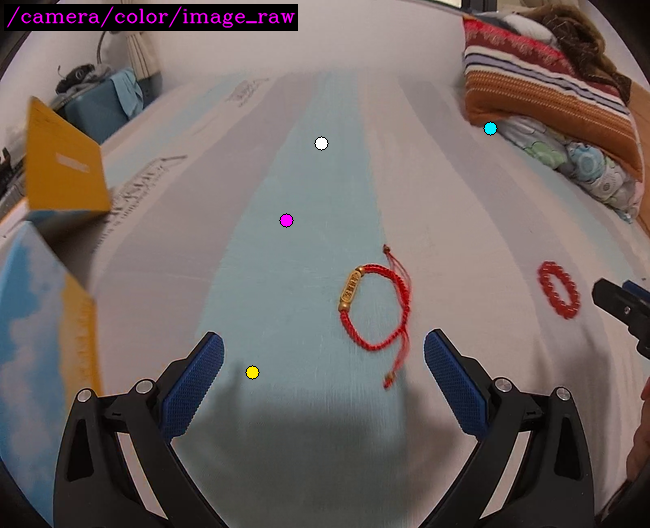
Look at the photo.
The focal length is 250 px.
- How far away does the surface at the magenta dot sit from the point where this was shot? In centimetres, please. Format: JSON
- {"value_cm": 24.8}
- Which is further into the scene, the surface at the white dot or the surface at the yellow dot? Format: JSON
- {"value": "surface at the white dot"}
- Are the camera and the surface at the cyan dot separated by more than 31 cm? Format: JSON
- {"value": true}
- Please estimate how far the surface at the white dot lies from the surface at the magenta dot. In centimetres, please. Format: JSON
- {"value_cm": 21.4}
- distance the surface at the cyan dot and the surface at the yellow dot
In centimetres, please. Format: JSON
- {"value_cm": 85.5}
